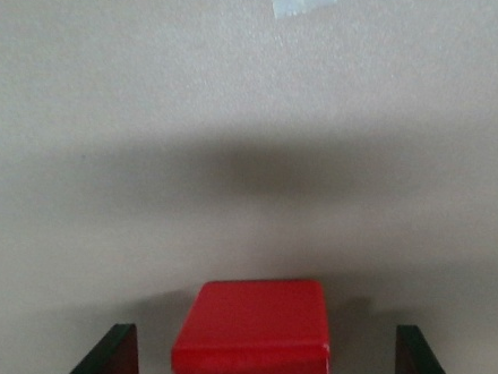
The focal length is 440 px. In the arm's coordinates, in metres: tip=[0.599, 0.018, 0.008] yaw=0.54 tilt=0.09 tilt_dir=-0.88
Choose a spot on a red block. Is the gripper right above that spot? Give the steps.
Red block: at (252, 357)
Where the gripper would land: (268, 335)
Error right in the picture ≈ -0.003 m
Error up in the picture ≈ 0.011 m (measured in the arm's xy plane; from this camera angle, the point appears below the landing spot)
Picture right, in the arm's axes = (cos(yaw), sin(yaw)) = (cos(0.54), sin(0.54)) = (0.858, 0.514)
Picture up, in the arm's axes = (-sin(yaw), cos(yaw)) = (-0.514, 0.858)
Move = error right · picture right + error up · picture up = -0.003 · (0.858, 0.514) + 0.011 · (-0.514, 0.858) = (-0.008, 0.008) m
New position = tip + move = (0.599, 0.018) + (-0.008, 0.008) = (0.591, 0.026) m
Distance to move = √((-0.008)² + 0.008²) = 0.011 m
Lined up (within 0.02 m)? 0.011 < 0.02, so yes
